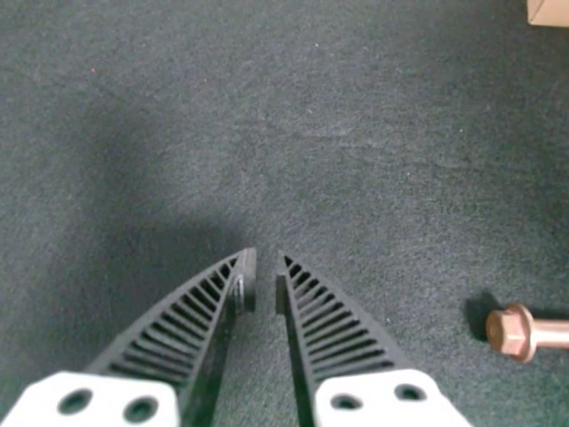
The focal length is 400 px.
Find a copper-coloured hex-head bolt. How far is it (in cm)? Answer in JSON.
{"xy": [511, 331], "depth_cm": 13.7}
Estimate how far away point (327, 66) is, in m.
0.199
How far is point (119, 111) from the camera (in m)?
0.198
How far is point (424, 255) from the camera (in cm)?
16.3
